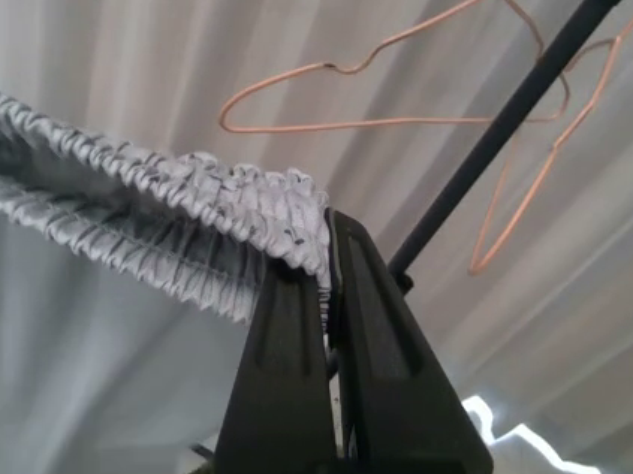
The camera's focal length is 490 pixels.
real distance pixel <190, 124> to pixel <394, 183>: 0.56 m
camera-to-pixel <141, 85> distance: 1.28 m
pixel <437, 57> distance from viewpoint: 1.05 m
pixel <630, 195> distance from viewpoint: 1.08 m
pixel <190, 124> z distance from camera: 1.29 m
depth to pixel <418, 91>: 1.10 m
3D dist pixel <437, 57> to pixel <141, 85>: 0.77 m
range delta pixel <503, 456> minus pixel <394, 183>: 0.23 m
